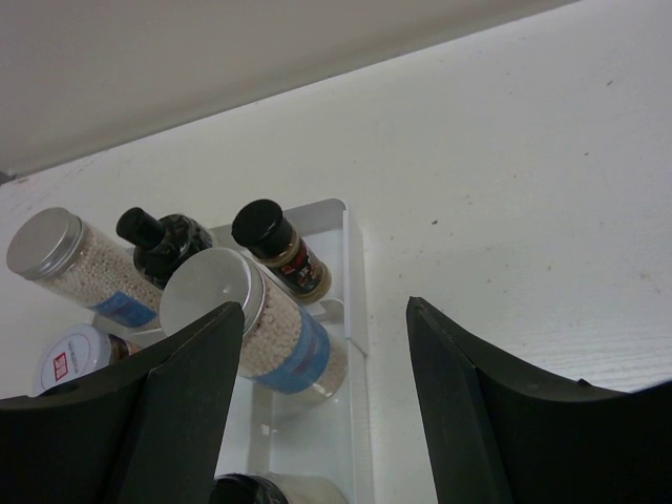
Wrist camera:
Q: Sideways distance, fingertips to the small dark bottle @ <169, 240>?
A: Something like 11.9 centimetres left.
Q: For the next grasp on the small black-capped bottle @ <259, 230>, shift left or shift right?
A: Going by the photo, left.
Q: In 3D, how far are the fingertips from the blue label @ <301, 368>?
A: It measures 12.8 centimetres.
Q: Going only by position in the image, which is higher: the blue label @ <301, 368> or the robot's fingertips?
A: The robot's fingertips are higher in the image.
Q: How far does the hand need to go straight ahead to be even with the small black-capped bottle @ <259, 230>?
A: Something like 12.1 centimetres.
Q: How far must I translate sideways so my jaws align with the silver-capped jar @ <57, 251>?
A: Just about 19.5 centimetres left.
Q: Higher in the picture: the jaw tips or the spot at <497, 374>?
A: The jaw tips are higher in the picture.
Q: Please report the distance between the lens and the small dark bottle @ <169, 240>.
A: Around 30.5 centimetres.
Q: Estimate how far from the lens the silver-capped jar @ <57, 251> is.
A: Roughly 29.2 centimetres.
